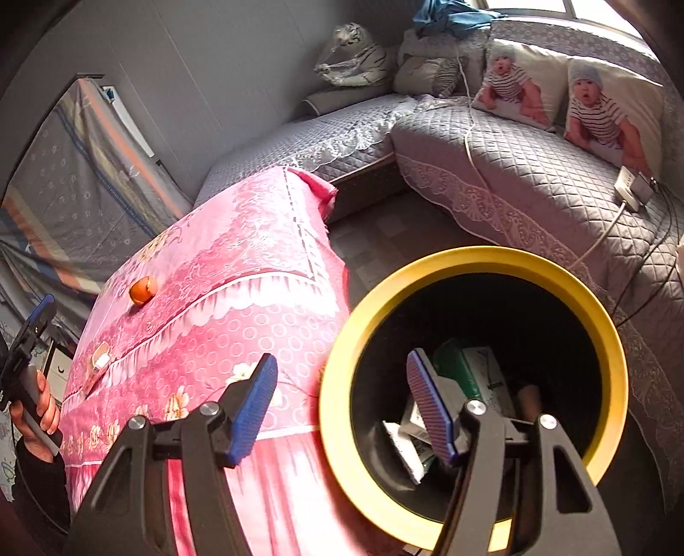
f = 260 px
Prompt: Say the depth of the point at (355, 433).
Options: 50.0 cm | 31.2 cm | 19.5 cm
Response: 19.5 cm

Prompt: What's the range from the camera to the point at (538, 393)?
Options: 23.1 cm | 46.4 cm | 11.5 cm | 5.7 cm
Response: 23.1 cm

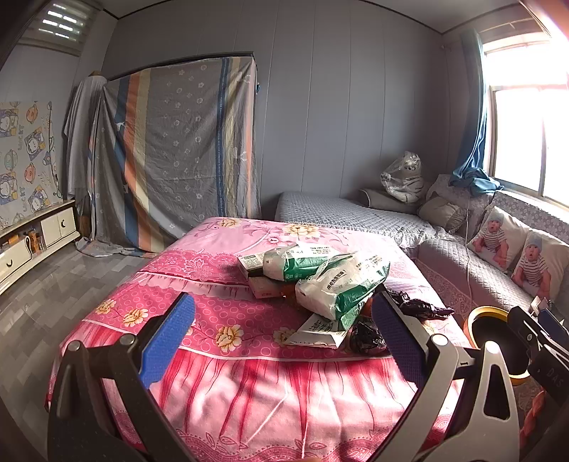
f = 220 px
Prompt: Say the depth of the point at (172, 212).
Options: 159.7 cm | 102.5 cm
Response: 159.7 cm

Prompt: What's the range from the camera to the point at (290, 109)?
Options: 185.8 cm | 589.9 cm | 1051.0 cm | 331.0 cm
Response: 185.8 cm

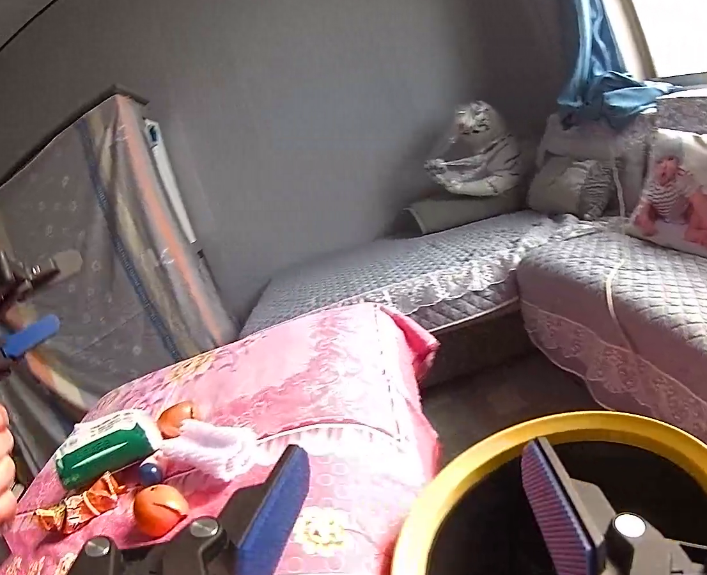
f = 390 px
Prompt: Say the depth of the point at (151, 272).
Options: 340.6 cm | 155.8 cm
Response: 155.8 cm

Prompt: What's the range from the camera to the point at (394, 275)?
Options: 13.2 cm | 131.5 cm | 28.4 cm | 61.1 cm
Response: 131.5 cm

